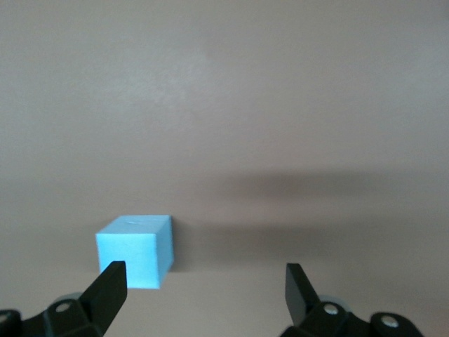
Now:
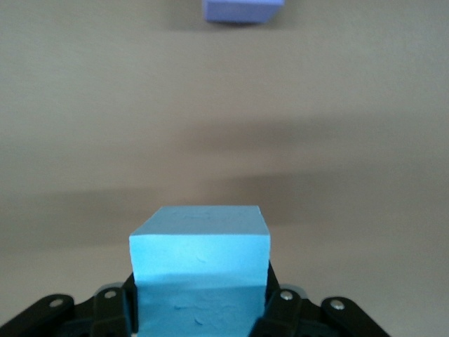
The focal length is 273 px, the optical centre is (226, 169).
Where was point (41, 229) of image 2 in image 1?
[311, 197]
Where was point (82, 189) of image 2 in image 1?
[357, 160]
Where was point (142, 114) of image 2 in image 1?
[427, 92]
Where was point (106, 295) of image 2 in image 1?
on the gripper
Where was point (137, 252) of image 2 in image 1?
moved
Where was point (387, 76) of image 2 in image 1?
out of view
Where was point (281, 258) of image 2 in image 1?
out of view
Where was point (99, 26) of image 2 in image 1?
[405, 11]
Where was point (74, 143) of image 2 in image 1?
[360, 116]
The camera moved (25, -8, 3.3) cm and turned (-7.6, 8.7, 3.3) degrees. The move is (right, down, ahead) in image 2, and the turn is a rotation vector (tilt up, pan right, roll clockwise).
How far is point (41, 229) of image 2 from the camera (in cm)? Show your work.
In image 1: (311, 197)
Lens distortion: small
With the camera's turn undone = (311, 197) rotated by (7.6, -8.7, -3.3) degrees = (267, 157)
Parallax in x = 267 - 41 = 226 px
Pixels from centre = 267 - 226 = 41 px
Depth = (focal length · move right - pixels from centre · move ahead) / parallax = (273 · 25 - 41 · 3.3) / 226 = (6825 - 135.3) / 226 = 6689.7 / 226 = 29.6 cm
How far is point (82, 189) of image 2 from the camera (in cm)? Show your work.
In image 1: (357, 160)
Lens distortion: small
With the camera's turn undone = (357, 160) rotated by (7.6, -8.7, -3.3) degrees = (309, 119)
Parallax in x = 309 - 82 = 227 px
Pixels from centre = 309 - 226 = 83 px
Depth = (focal length · move right - pixels from centre · move ahead) / parallax = (273 · 25 - 83 · 3.3) / 227 = (6825 - 273.9) / 227 = 6551.1 / 227 = 28.9 cm
